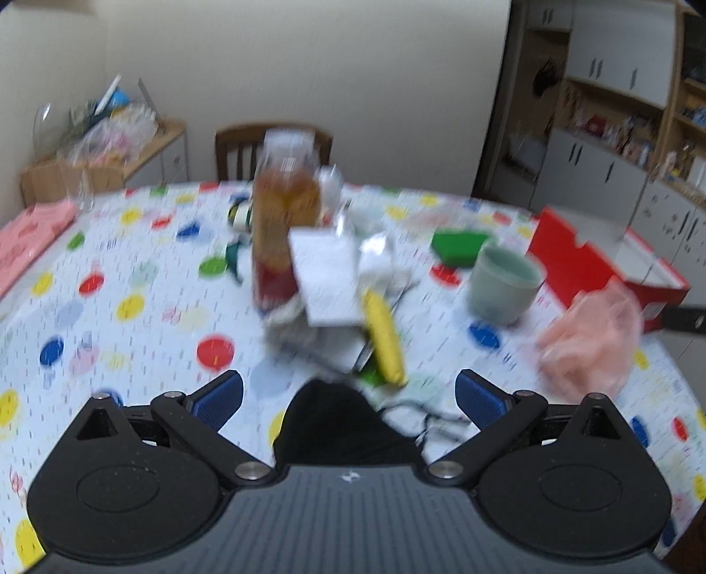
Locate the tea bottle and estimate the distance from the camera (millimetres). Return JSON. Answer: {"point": [283, 239], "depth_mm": 288}
